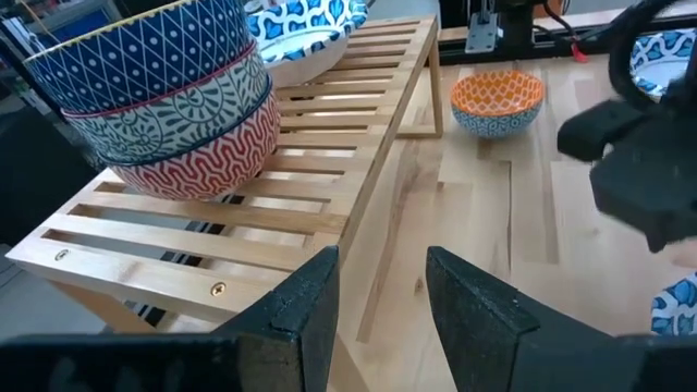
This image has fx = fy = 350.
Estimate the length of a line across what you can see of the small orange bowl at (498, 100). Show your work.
Real size ≈ 11.1 cm
Edge pixels: (451, 107), (542, 101)
Size in pixels = √((542 − 451)² + (107 − 101)²) = 91 px
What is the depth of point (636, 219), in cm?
18.1
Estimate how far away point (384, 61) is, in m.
0.359
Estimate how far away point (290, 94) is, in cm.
34.2
